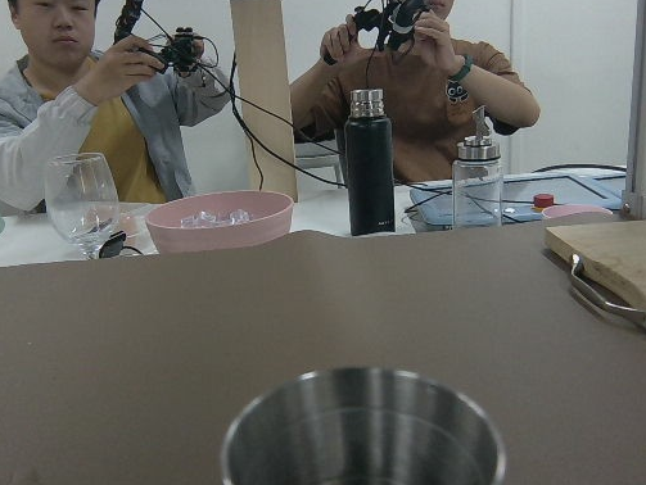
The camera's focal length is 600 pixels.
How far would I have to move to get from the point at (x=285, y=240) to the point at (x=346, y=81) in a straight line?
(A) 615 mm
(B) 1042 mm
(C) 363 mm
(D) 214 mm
B

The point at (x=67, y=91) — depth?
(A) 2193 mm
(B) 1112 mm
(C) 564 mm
B

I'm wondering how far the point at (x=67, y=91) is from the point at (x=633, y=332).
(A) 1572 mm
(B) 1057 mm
B

